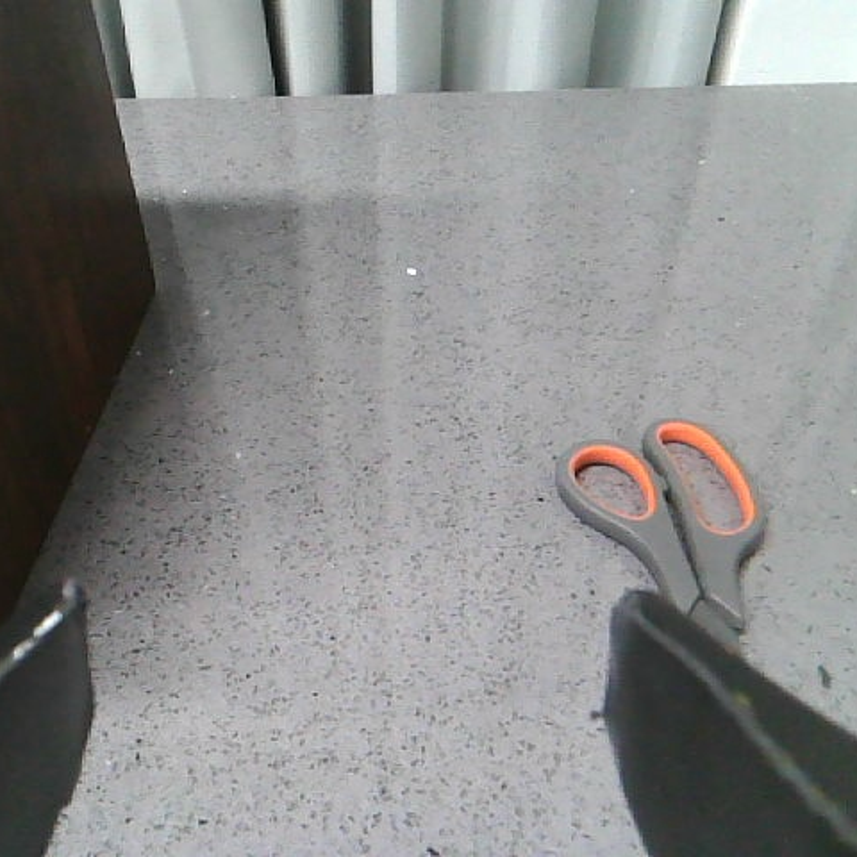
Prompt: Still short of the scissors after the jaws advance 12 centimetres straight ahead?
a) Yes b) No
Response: a

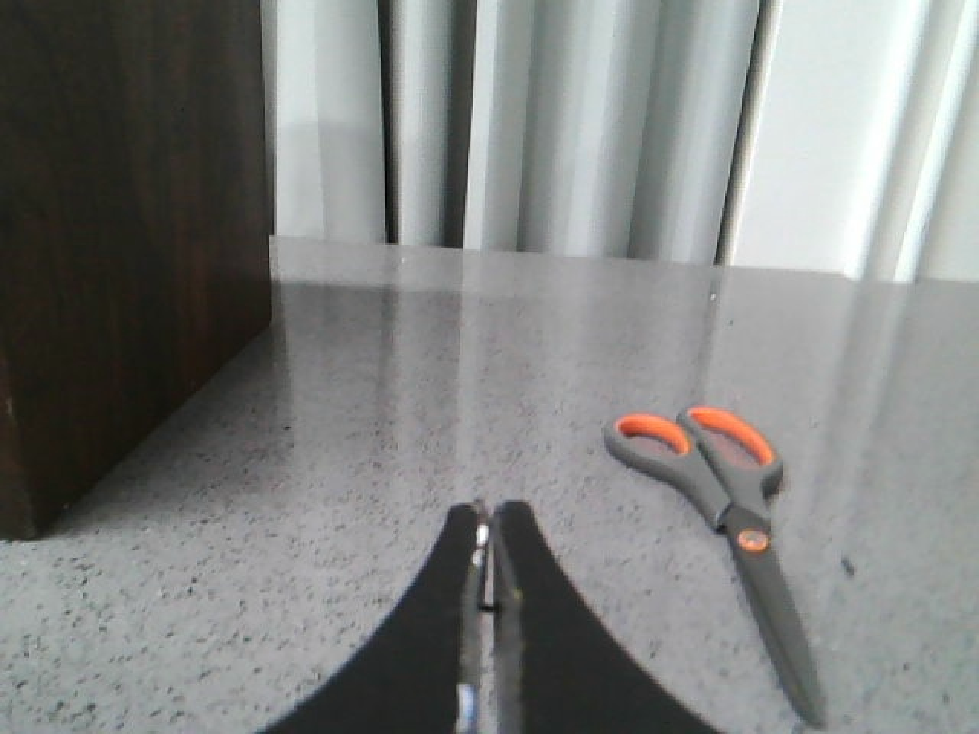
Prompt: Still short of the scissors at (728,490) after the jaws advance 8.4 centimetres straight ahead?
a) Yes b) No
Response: a

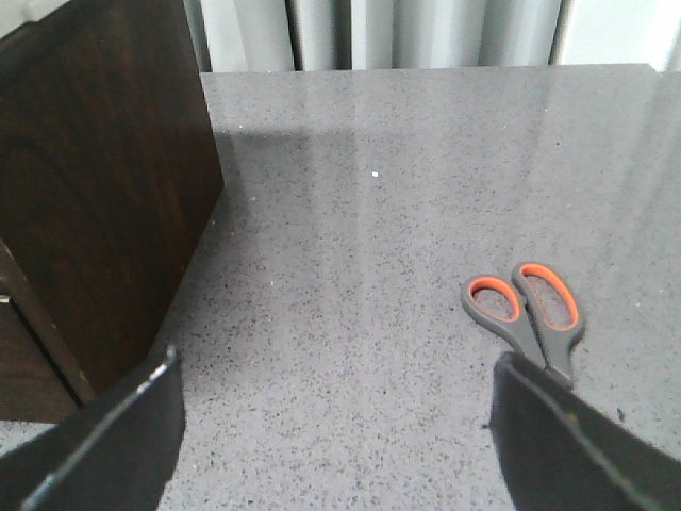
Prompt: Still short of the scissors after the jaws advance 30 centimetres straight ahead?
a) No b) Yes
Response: a

